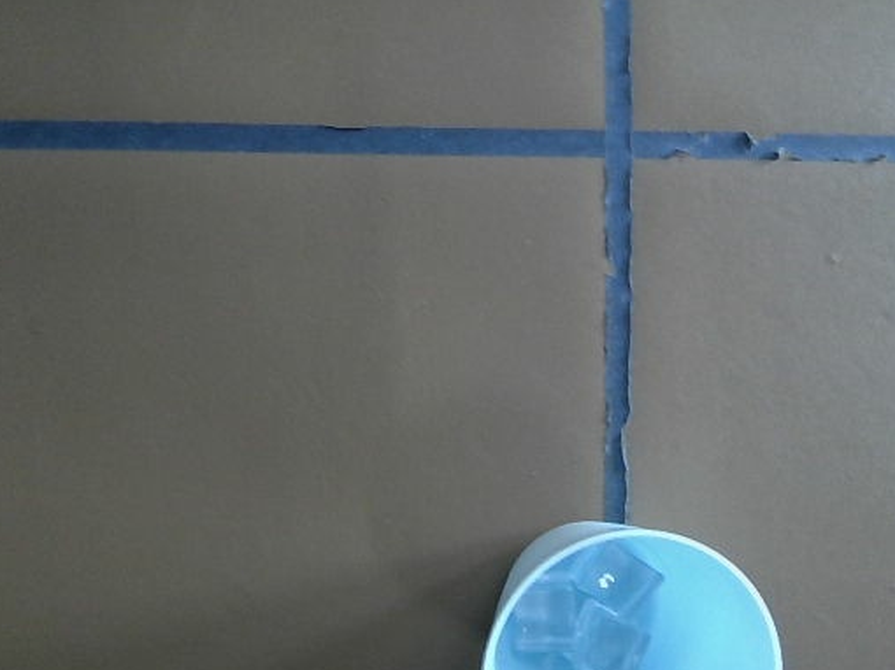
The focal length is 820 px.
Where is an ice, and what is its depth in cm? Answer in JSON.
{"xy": [613, 576], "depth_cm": 27.8}
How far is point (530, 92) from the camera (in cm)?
28.7
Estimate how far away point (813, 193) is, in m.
0.30
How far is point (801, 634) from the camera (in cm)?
29.7
